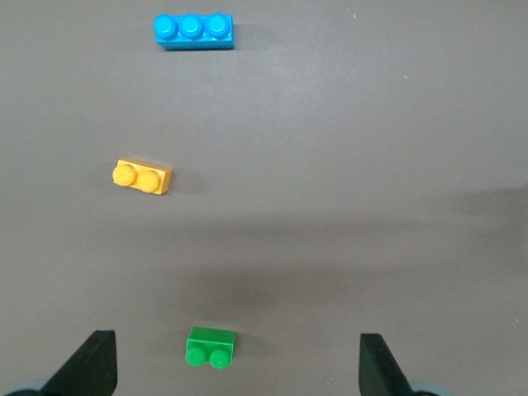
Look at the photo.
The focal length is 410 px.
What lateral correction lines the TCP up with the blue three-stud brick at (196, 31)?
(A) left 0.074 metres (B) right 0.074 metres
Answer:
(A) left 0.074 metres
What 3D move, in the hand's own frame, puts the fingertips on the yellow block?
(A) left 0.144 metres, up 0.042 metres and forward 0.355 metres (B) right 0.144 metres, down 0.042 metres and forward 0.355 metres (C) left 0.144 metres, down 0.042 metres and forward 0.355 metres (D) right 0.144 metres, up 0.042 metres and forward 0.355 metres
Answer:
(A) left 0.144 metres, up 0.042 metres and forward 0.355 metres
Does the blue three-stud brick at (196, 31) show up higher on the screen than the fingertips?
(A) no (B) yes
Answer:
(B) yes
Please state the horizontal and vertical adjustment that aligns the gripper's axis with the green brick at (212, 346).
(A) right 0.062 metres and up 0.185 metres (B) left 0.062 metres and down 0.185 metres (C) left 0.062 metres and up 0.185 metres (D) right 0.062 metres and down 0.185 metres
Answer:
(B) left 0.062 metres and down 0.185 metres
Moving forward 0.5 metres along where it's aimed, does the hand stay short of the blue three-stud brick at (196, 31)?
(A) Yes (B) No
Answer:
(B) No
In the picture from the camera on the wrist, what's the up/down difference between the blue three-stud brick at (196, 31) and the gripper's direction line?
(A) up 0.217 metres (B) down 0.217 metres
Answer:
(A) up 0.217 metres
